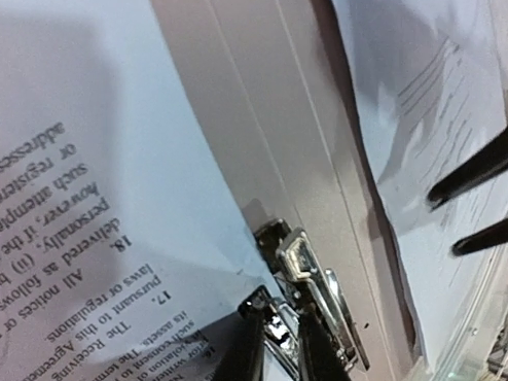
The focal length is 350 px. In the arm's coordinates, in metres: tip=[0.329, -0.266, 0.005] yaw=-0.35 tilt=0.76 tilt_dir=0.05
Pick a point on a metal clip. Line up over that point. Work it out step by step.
Metal clip: pixel (310, 287)
Going straight down, the gripper lands at: (270, 320)
Gap right in the picture: about 0.013 m
Gap up in the picture: about 0.009 m
Picture right, in the arm's axes = (cos(yaw), sin(yaw)) = (cos(-0.35), sin(-0.35)) = (0.939, -0.343)
Picture up, in the arm's axes = (-sin(yaw), cos(yaw)) = (0.343, 0.939)
Move = gap right * picture right + gap up * picture up = 0.013 * (0.939, -0.343) + 0.009 * (0.343, 0.939) = (0.015, 0.004) m
Goal = tip + move = (0.329, -0.266) + (0.015, 0.004) = (0.344, -0.262) m
Distance to move = sqrt(0.015^2 + 0.004^2) = 0.016 m
Lined up to begin with (within 0.02 m)? 0.016 < 0.02, so yes
